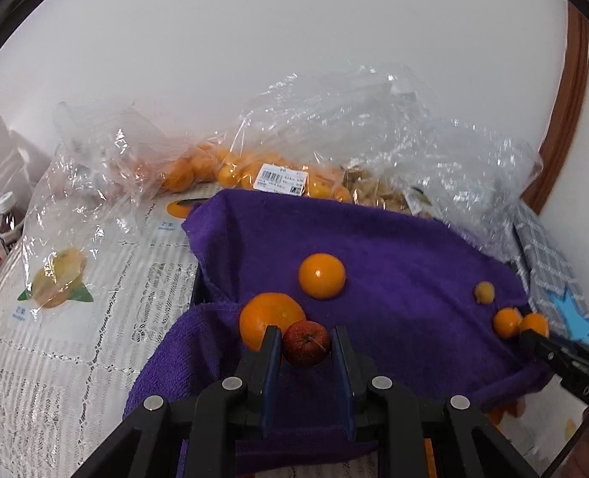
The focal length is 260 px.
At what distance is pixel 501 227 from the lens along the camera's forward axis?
285mm

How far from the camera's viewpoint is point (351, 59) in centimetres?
32.2

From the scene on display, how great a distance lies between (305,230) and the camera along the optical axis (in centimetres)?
25.0

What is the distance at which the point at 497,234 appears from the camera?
28.1 cm

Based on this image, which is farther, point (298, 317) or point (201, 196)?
point (201, 196)

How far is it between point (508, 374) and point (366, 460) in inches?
6.54

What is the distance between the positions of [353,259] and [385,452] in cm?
20.4

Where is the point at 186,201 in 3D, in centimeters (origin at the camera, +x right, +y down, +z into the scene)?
(-12.1, -4.4, 27.5)

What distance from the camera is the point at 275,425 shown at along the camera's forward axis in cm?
11.3

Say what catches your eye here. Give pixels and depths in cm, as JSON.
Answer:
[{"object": "purple towel", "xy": [394, 270], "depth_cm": 24.2}, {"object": "small red fruit", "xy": [306, 343], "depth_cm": 10.4}]

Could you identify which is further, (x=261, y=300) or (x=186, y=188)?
(x=186, y=188)

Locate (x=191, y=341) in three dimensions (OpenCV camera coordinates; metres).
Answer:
(-0.051, 0.049, 0.113)

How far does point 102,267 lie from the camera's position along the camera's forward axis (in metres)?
0.178

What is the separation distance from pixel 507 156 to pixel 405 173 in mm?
139

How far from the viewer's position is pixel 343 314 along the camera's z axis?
0.186 meters

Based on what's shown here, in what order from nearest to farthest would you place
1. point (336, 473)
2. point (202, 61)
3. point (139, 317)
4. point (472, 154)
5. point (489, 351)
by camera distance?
point (336, 473) → point (139, 317) → point (489, 351) → point (472, 154) → point (202, 61)

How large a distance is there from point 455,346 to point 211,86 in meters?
0.436

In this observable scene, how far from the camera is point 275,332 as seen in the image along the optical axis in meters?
0.104
